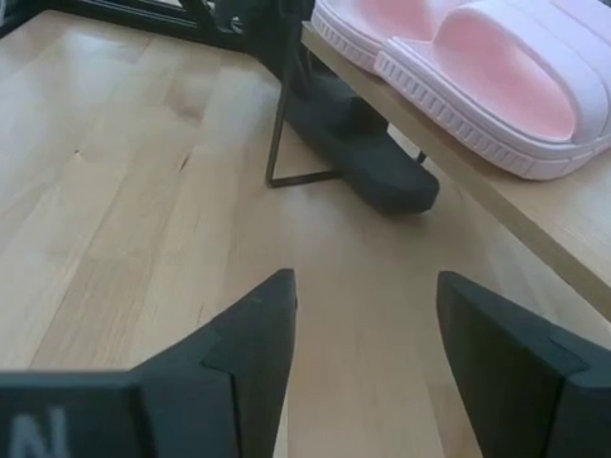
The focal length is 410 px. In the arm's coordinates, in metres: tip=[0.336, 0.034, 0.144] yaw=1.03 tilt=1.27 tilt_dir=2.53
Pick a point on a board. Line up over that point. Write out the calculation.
Board: pixel (584, 223)
Where the gripper would land: below the image
Offset right in the image ≈ 0.107 m
Offset up in the image ≈ 0.072 m
Image right, in the arm's axes = (cos(yaw), sin(yaw)) = (cos(1.03), sin(1.03)) = (0.515, 0.857)
Image up, in the arm's axes = (-sin(yaw), cos(yaw)) = (-0.857, 0.515)
Move = offset right × image right + offset up × image up = 0.107 × (0.515, 0.857) + 0.072 × (-0.857, 0.515) = (-0.007, 0.129) m
Goal = tip + move = (0.336, 0.034) + (-0.007, 0.129) = (0.329, 0.163) m
Distance to move = √((-0.007)² + 0.129²) = 0.129 m
Already lined up (within 0.02 m)? 0.129 ≥ 0.02, so no
